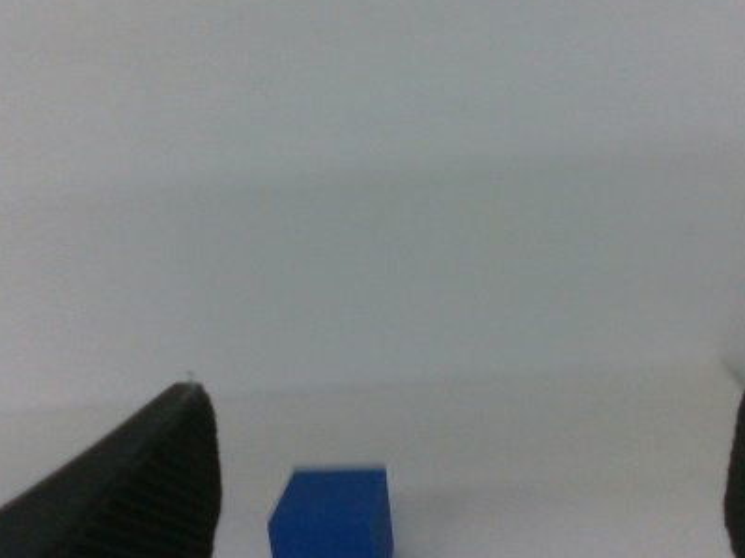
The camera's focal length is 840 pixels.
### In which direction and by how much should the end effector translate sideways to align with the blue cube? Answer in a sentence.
Relative to the jaws, the side-to-side position of the blue cube is 5.3 cm to the left.

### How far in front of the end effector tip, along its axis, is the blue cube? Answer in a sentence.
The approach-axis offset between the TCP and the blue cube is 23.4 cm.

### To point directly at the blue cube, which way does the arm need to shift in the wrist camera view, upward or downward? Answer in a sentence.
In my own camera frame, to point at the blue cube I have to go down.

